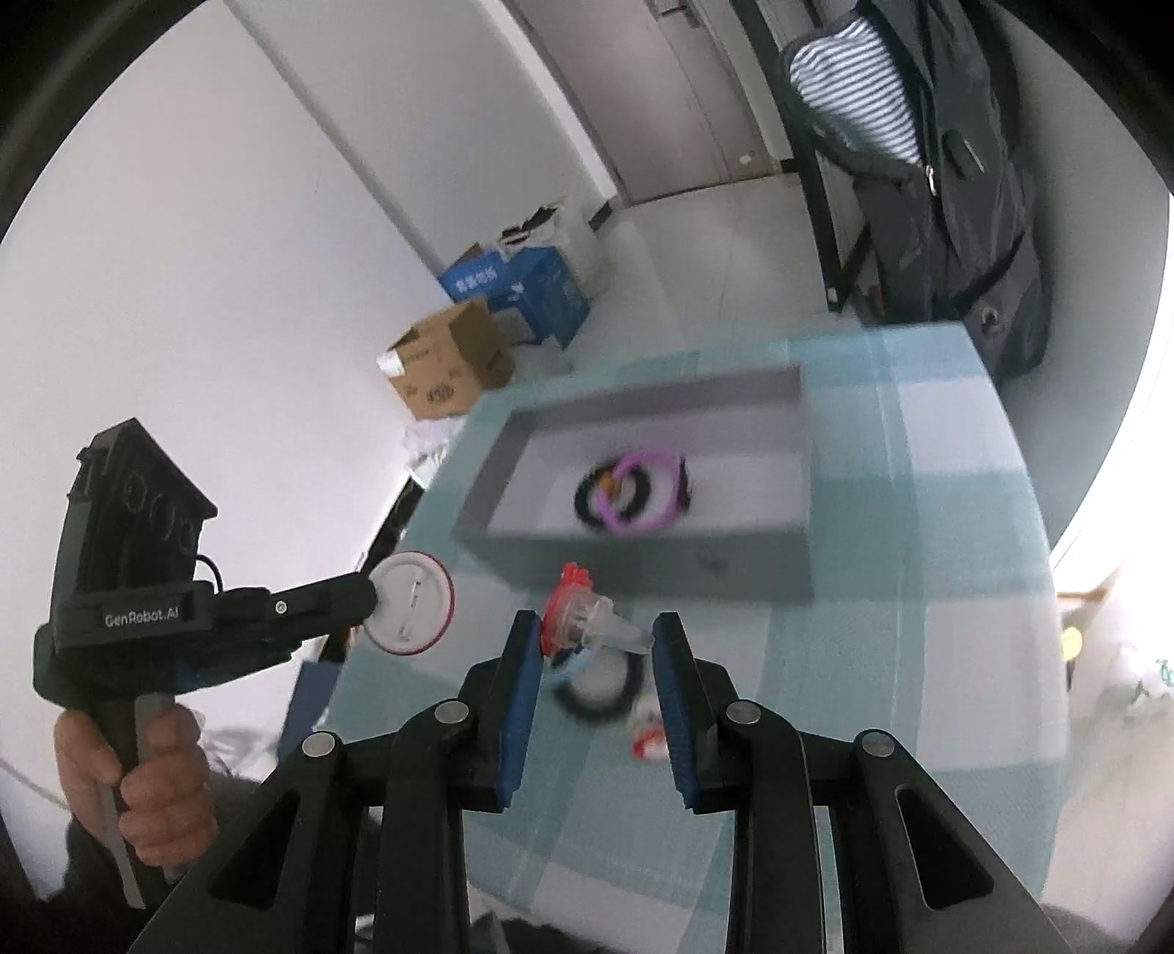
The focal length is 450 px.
which is nearer, the white disc at [413, 584] or the grey box
white disc

how far is it the grey box at [739, 428] to the white disc at [413, 584]
(Unit: meters) No need to be exact. Leave out the unit.
0.18

Planning a pinch grasp: is the grey box narrower than the 0.058 m finger gap?
Nope

Estimate the physical length of the grey box from the picture. (Unit: meters) No need to be exact. Leave out the unit.
0.19

